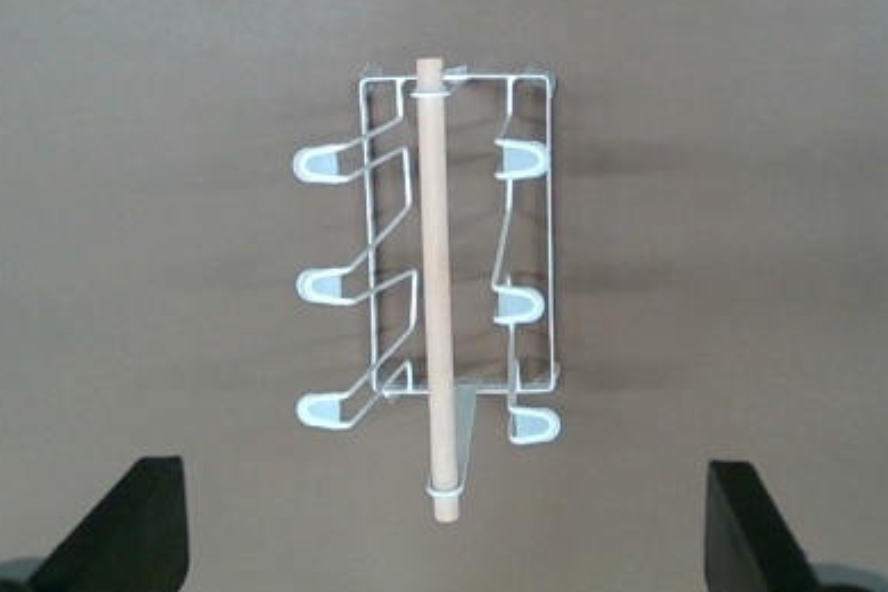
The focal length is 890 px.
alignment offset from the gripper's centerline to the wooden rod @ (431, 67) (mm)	left by 25, up by 94
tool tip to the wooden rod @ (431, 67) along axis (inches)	11
